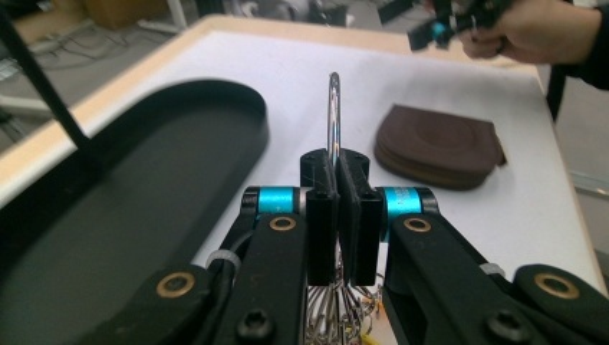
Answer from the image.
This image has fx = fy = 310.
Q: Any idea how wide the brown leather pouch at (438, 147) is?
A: 4.4 in
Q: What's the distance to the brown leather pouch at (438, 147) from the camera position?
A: 10.8 in
